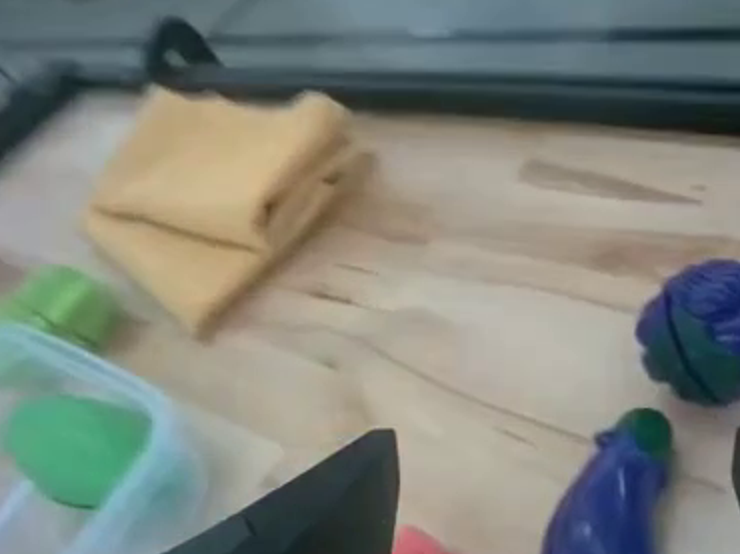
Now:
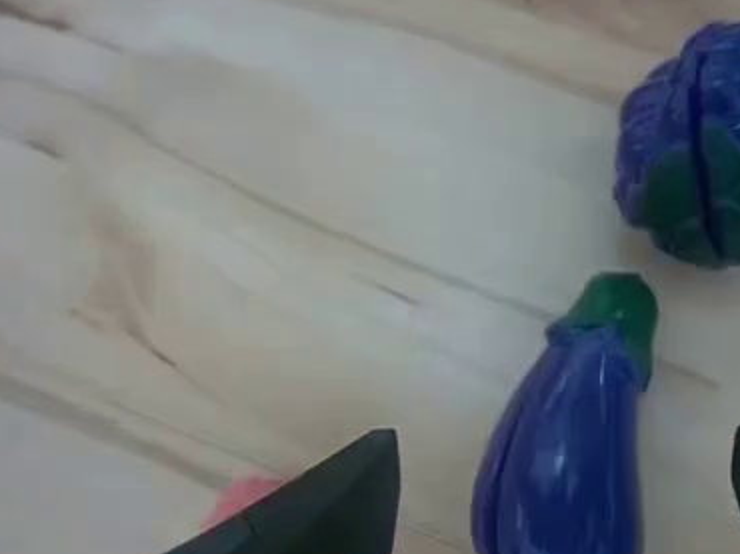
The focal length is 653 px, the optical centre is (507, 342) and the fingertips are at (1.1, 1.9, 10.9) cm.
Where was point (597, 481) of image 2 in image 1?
[618, 530]
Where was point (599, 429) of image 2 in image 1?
[620, 501]
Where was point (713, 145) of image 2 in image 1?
[680, 321]
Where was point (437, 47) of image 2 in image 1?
[549, 295]
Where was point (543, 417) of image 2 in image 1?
[582, 496]
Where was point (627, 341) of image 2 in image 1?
[641, 444]
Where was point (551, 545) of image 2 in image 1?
out of view
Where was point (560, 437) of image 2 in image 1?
[594, 504]
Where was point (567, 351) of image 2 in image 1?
[602, 454]
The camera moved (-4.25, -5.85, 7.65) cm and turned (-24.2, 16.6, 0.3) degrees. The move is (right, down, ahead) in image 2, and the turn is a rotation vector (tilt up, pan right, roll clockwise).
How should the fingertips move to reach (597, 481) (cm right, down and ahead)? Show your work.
In image 1: (618, 530)
Lens distortion: small
With the camera's turn undone = (618, 530) rotated by (24.2, -16.6, -0.3) degrees = (424, 246)
Parallax in y = 246 - 481 = -235 px
Pixels from centre = 246 - 342 = -96 px
Depth = (focal length * move down - pixels from centre * move ahead) / parallax = (653 * (-5.85) - (-96) * 7.65) / (-235) = (-3820.05 - (-734.4)) / (-235) = -3085.65 / (-235) = 13.1 cm
Right of the camera = (x - centre x) * depth / focal length = (597 - 507) * 13.1 / 653 = 1.8 cm
Down from the camera = (y - centre y) * depth / focal length = (481 - 342) * 13.1 / 653 = 2.8 cm
From the fingertips = (right, down, depth) - fingertips = (1.8, 2.8, 13.1) - (1.1, 1.9, 10.9) = (0.7, 0.9, 2.2) cm
Between the fingers? no
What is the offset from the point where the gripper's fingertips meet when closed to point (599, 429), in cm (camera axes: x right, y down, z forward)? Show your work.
In image 1: (620, 501)
Lens distortion: small
With the camera's turn undone = (620, 501) rotated by (24.2, -16.6, -0.3) degrees = (426, 219)
Parallax in y = 219 - 429 = -210 px
Pixels from centre = 219 - 342 = -123 px
Depth = (focal length * move down - pixels from centre * move ahead) / parallax = (653 * (-5.85) - (-123) * 7.65) / (-210) = (-3820.05 - (-940.95)) / (-210) = -2879.1 / (-210) = 13.7 cm
Right of the camera = (x - centre x) * depth / focal length = (599 - 507) * 13.7 / 653 = 1.9 cm
Down from the camera = (y - centre y) * depth / focal length = (429 - 342) * 13.7 / 653 = 1.8 cm
From the fingertips = (right, down, depth) - fingertips = (1.9, 1.8, 13.7) - (1.1, 1.9, 10.9) = (0.8, -0.1, 2.8) cm
Between the fingers? no
